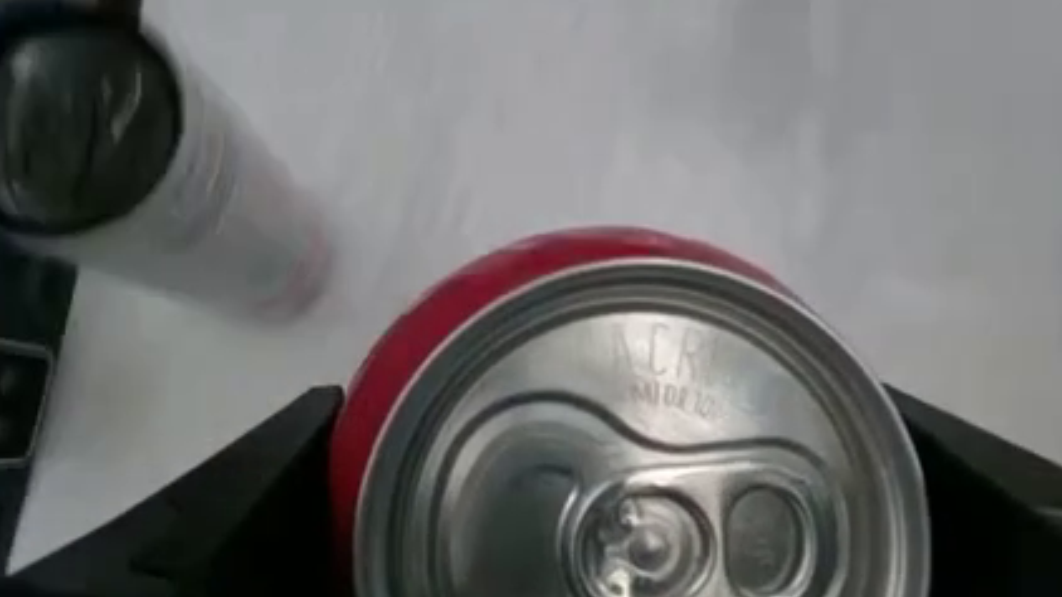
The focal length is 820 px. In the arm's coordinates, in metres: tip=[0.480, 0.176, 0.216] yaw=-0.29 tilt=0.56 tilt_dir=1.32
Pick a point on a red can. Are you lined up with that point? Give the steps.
Red can: pixel (630, 520)
Spot straight below the gripper: (608, 445)
Offset right in the picture ≈ 0.000 m
Offset up in the picture ≈ -0.008 m
Picture right, in the arm's axes = (cos(yaw), sin(yaw)) = (cos(-0.29), sin(-0.29)) = (0.958, -0.286)
Picture up, in the arm's axes = (-sin(yaw), cos(yaw)) = (0.286, 0.958)
Move = offset right * picture right + offset up * picture up = 0.000 * (0.958, -0.286) + (-0.008) * (0.286, 0.958) = (-0.002, -0.008) m
Goal = tip + move = (0.480, 0.176) + (-0.002, -0.008) = (0.478, 0.168) m
Distance to move = sqrt((-0.002)^2 + (-0.008)^2) = 0.008 m
Lined up (within 0.02 m)? 0.008 < 0.02, so yes
